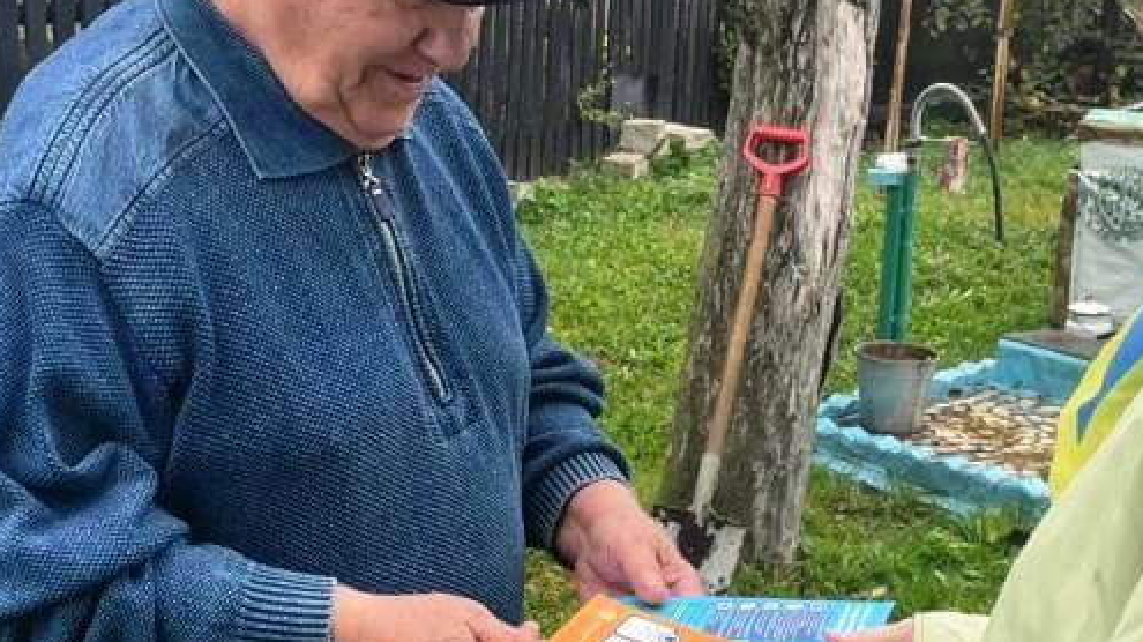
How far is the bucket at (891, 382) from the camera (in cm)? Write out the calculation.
Edges: (896, 341), (896, 437)
Real size: about 35.0 cm
Apparent size = 437 - 341 = 96 px
Focal length: about 1730 px
Distance from the camera = focal length * real size / apparent size = 1730 * 35.0 / 96 = 630.7 cm
